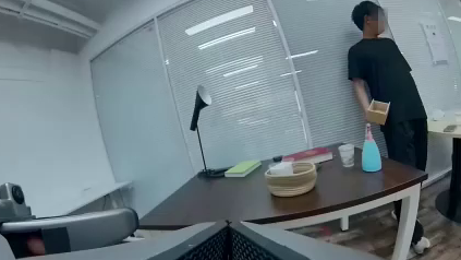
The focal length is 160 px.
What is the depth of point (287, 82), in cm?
126.0
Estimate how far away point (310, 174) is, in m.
0.55
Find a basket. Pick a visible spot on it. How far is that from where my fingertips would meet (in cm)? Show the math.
Where the fingertips would meet: at (219, 216), depth: about 10.7 cm
Basket: at (291, 179), depth: about 56.2 cm
Forward = object depth - fingertip depth = 56.2 - 10.7 = 45.5 cm
Right of the fingertips: about 23.1 cm
Down from the fingertips: about 9.3 cm
Total distance = sqrt(forward^2 + right^2 + down^2) = sqrt(45.5^2 + 23.1^2 + 9.3^2) = 51.9 cm
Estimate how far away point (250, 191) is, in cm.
73.1
